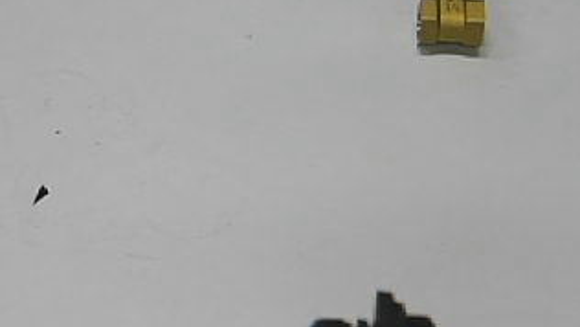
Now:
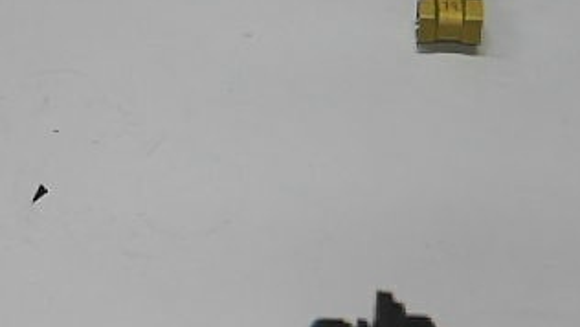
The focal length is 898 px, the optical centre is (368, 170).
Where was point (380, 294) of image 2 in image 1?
[381, 295]
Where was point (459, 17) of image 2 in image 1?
[461, 19]
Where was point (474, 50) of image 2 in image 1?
[476, 52]
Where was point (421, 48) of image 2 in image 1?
[422, 50]
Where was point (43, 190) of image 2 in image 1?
[44, 191]
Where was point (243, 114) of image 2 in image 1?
[244, 116]
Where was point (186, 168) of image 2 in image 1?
[187, 169]
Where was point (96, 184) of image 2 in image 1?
[97, 185]
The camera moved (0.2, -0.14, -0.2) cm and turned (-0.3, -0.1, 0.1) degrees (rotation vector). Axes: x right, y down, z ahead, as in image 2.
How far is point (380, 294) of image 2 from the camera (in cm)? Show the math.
Match in image 1: (381, 295)
Lens distortion: small
Corrected for the turn = (381, 295) rotated by (0.3, 0.1, -0.1) degrees = (383, 290)
Shift in y = 290 - 294 = -4 px, too small to triangulate
Depth: about 37.5 cm
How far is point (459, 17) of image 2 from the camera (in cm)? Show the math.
Match in image 1: (461, 19)
Lens distortion: small
Corrected for the turn = (461, 19) rotated by (0.3, 0.1, -0.1) degrees = (462, 14)
Shift in x = 462 - 459 = 3 px, too small to triangulate
Depth: about 46.2 cm
